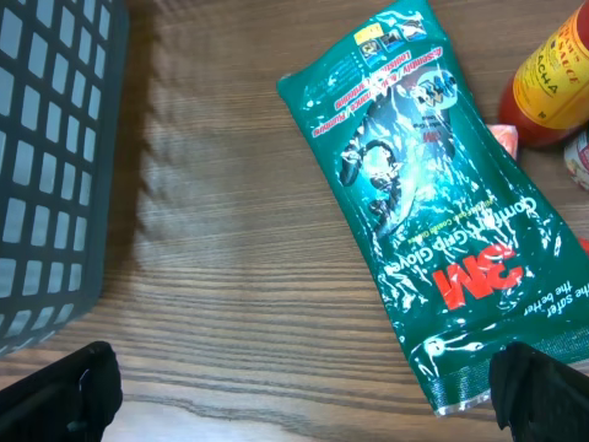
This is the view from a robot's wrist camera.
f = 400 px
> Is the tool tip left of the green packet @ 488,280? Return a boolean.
true
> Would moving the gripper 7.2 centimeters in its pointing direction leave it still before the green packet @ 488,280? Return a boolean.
true
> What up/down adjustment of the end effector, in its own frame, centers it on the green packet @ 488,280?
down 8.3 centimeters
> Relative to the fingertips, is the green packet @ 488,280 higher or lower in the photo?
higher
